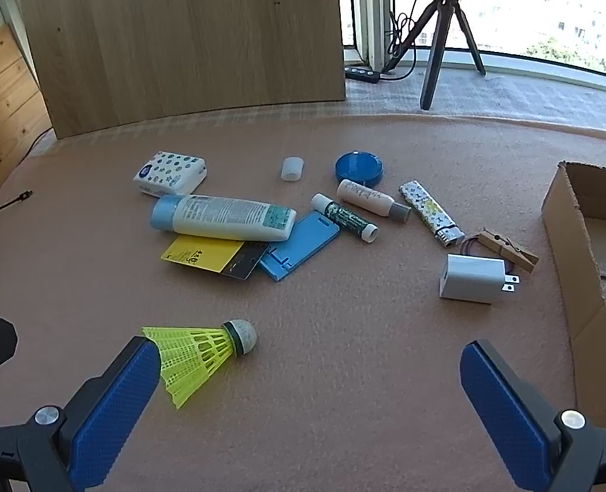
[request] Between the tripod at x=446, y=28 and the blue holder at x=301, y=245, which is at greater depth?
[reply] the tripod
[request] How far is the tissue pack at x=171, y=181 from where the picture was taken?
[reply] Its depth is about 36.2 cm.
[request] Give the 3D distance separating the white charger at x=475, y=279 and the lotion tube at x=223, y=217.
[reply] Straight line: 21.9 cm.
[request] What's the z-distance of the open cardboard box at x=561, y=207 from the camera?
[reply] Roughly 25.5 cm from the viewpoint.
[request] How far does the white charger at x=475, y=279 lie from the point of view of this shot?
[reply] About 24.0 cm.
